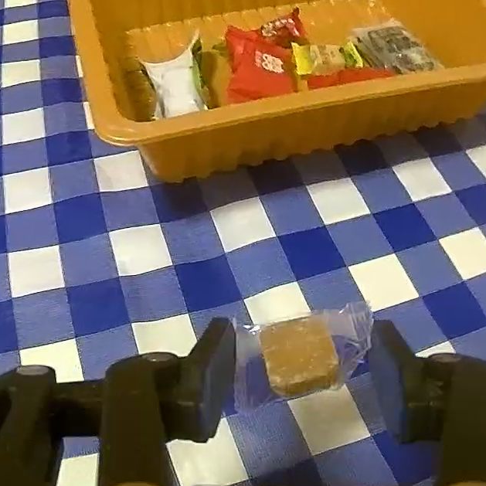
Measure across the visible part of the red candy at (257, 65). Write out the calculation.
Physical span ≈ 3.6 cm
Opposite edges: (232, 65), (290, 65)
Span in pixels = 290 - 232 = 58 px
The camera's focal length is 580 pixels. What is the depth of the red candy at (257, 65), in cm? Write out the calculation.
Distance = focal length * physical span / span in pixels = 580 * 3.6 / 58 = 36.0 cm
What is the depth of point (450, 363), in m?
0.101
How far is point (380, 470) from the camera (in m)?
0.219
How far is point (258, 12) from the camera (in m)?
0.431
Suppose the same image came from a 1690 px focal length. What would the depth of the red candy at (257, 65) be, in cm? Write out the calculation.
Distance = focal length * physical span / span in pixels = 1690 * 3.6 / 58 = 104.9 cm
